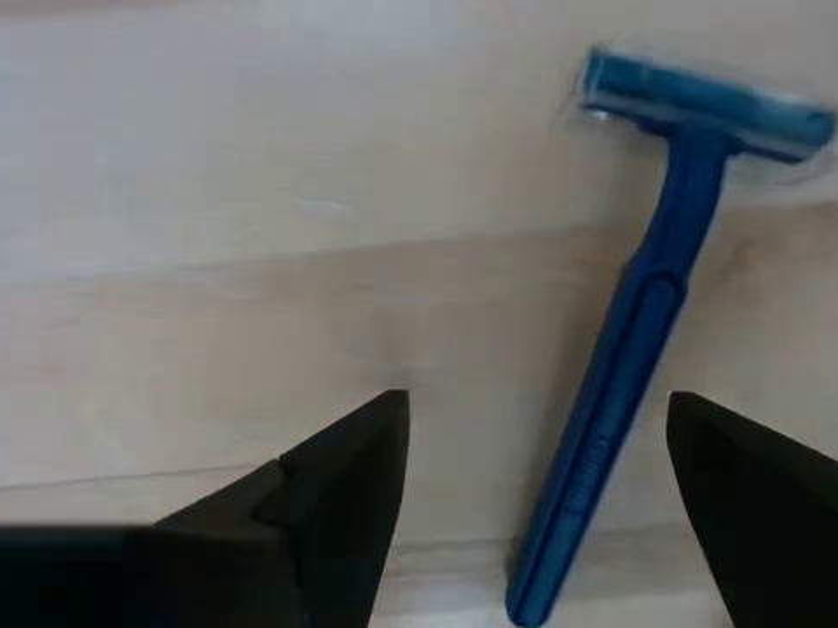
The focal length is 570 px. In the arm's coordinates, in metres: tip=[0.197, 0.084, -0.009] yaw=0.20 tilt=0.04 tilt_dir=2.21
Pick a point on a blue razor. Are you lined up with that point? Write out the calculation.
Blue razor: pixel (625, 368)
Going straight down, the gripper lands at: (539, 403)
Gap right in the image ≈ 0.014 m
Gap up in the image ≈ 0.012 m
Image right, in the arm's axes = (cos(yaw), sin(yaw)) = (cos(0.20), sin(0.20)) = (0.980, 0.199)
Image up, in the arm's axes = (-sin(yaw), cos(yaw)) = (-0.199, 0.980)
Move = gap right * image right + gap up * image up = 0.014 * (0.980, 0.199) + 0.012 * (-0.199, 0.980) = (0.011, 0.015) m
New position = tip + move = (0.197, 0.084) + (0.011, 0.015) = (0.208, 0.099) m
Length of the move = sqrt(0.011^2 + 0.015^2) = 0.019 m
Lined up (within 0.02 m)? 0.019 < 0.02, so yes
